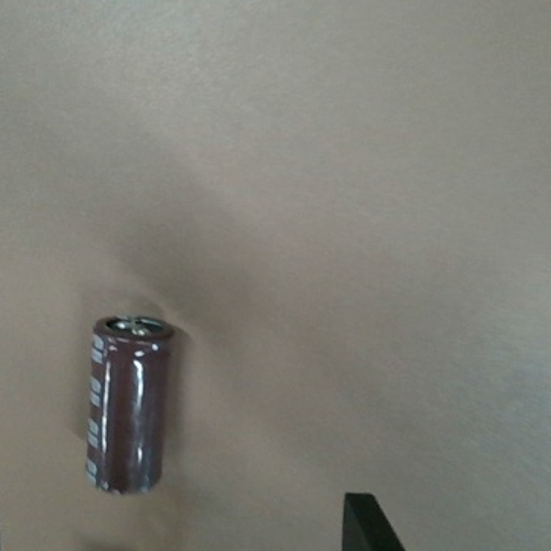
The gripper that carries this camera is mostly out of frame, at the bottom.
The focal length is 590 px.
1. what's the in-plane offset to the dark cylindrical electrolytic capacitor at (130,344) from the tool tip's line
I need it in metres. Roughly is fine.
Left: 0.02 meters, up: 0.04 meters
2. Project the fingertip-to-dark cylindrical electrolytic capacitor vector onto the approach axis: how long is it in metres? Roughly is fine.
0.05 meters
